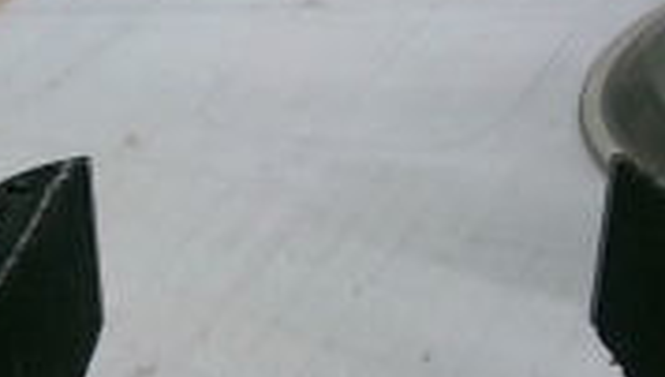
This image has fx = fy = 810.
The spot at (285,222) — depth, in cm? The camera is 26 cm from the spot at (285,222).
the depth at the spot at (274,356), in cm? Roughly 22 cm from the viewpoint.
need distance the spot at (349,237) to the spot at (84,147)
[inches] They're about 6 in apart.
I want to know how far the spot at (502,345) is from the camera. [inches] 8 in or so.
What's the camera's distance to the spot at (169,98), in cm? Roughly 37 cm from the viewpoint.
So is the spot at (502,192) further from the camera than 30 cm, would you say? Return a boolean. false
